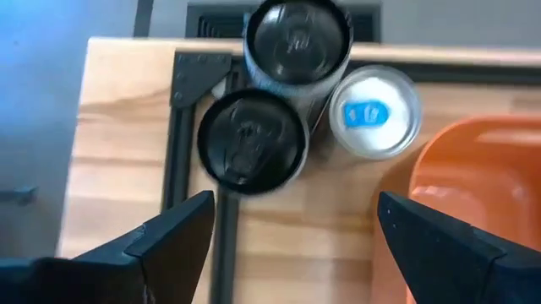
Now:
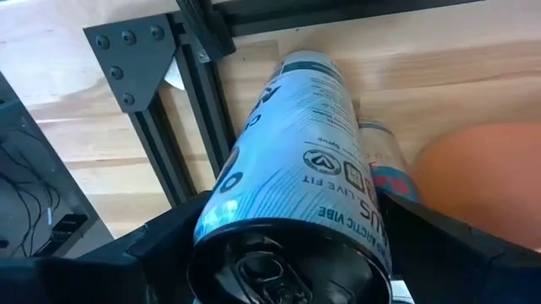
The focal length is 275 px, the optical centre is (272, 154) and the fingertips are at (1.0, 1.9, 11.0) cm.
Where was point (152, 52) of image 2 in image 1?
[213, 70]
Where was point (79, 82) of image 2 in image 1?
[143, 89]
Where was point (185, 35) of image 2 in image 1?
[238, 66]
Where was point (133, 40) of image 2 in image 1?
[204, 61]
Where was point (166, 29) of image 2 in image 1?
[228, 59]
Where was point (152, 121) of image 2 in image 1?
[187, 119]
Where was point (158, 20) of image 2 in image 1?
[225, 54]
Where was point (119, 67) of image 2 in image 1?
[186, 74]
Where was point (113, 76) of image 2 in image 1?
[179, 78]
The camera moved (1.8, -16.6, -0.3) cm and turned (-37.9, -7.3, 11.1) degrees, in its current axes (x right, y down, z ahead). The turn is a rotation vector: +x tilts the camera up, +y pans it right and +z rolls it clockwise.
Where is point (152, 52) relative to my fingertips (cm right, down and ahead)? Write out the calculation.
In image 1: (213, 70)
Lens distortion: small
With the camera's turn undone = (213, 70) rotated by (37.9, 7.3, -11.1) degrees = (177, -202)
Disparity in y = -202 − 52 = -254 px
Pixels from centre = -202 − 154 = -356 px
Depth = (focal length × move down − pixels from centre × move ahead) ÷ disparity = (275 × (-16.6) − (-356) × (-0.3)) ÷ (-254) = (-4565 − 106.8) ÷ (-254) = -4671.8 ÷ (-254) = 18.4 cm
Right of the camera = (x − centre x) × depth ÷ focal length = (152 − 272) × 18.4 ÷ 275 = -8.0 cm
Down from the camera = (y − centre y) × depth ÷ focal length = (52 − 154) × 18.4 ÷ 275 = -6.8 cm
From the fingertips = (right, down, depth) − fingertips = (-8.0, -6.8, 18.4) − (1.0, 1.9, 11.0) = (-9.0, -8.7, 7.4) cm
Would closing now pinch that exact spot? no
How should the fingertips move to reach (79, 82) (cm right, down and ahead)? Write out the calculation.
In image 1: (143, 89)
Lens distortion: small
With the camera's turn undone = (143, 89) rotated by (37.9, 7.3, -11.1) degrees = (100, -126)
Disparity in y = -126 − 82 = -208 px
Pixels from centre = -126 − 154 = -280 px
Depth = (focal length × move down − pixels from centre × move ahead) ÷ disparity = (275 × (-16.6) − (-280) × (-0.3)) ÷ (-208) = (-4565 − 84) ÷ (-208) = -4649 ÷ (-208) = 22.4 cm
Right of the camera ≈ -16.0 cm
Down from the camera ≈ -6.0 cm
From the fingertips = (right, down, depth) − fingertips = (-16.0, -6.0, 22.4) − (1.0, 1.9, 11.0) = (-17.0, -7.9, 11.4) cm
Would closing now pinch that exact spot? no
